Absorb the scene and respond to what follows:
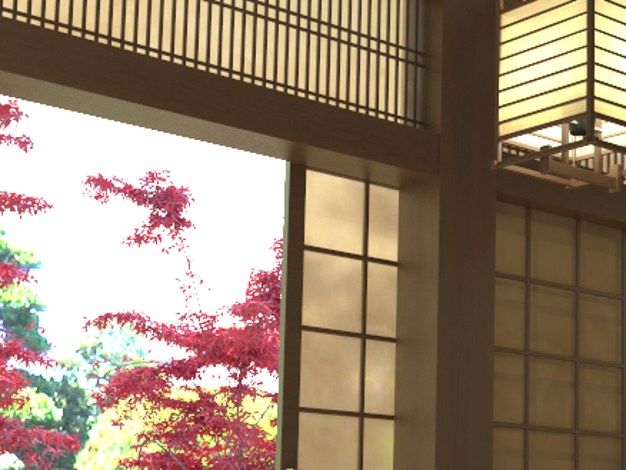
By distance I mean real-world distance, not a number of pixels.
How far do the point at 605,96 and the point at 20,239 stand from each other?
8.24 meters

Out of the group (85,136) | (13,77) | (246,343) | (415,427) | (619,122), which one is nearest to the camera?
(619,122)

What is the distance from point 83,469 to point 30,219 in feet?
6.70

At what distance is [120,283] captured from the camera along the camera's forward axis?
10.3 metres

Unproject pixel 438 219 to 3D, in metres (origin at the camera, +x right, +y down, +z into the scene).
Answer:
(0.39, -0.05, 4.02)

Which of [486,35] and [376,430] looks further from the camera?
[486,35]

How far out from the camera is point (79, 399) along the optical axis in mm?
9970

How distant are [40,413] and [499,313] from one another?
630 cm

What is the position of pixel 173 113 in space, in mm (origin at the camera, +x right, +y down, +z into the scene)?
(-378, -326, 3454)

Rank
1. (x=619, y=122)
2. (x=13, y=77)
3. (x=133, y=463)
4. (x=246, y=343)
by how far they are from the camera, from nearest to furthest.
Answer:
(x=619, y=122)
(x=13, y=77)
(x=246, y=343)
(x=133, y=463)

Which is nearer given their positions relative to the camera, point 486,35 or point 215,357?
point 486,35

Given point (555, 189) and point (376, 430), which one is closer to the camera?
point (376, 430)

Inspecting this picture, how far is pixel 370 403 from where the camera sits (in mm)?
3995

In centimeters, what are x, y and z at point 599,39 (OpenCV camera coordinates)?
(49, -33, 226)

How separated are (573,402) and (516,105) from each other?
7.52 ft

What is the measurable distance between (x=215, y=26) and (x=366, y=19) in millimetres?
591

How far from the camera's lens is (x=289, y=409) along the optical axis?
3.78 metres

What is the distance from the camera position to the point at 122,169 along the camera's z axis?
1049 cm

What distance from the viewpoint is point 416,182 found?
411cm

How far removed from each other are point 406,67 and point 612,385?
4.55 feet

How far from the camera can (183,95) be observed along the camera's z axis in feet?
11.4

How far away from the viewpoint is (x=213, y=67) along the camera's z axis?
3.66 meters

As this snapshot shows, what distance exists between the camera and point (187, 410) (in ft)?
27.6
